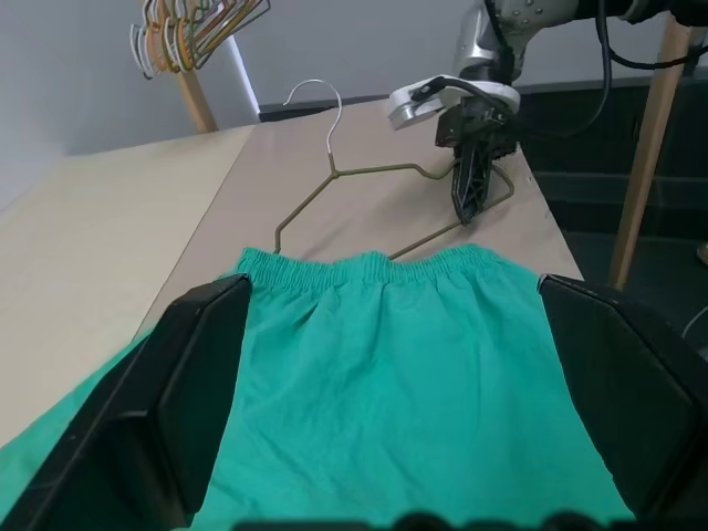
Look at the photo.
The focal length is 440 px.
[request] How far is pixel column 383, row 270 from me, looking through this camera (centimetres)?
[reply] It's roughly 33.5 centimetres from the lens.
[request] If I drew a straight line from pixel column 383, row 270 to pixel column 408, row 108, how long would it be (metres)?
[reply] I get 0.146 metres.
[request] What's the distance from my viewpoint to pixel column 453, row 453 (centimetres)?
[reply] Looks like 23.9 centimetres.
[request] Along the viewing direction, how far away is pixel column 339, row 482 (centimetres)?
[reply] Depth: 23.7 centimetres.
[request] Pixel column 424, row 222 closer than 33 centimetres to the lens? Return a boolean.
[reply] false
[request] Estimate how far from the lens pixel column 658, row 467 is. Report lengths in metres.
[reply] About 0.064 metres from the camera.
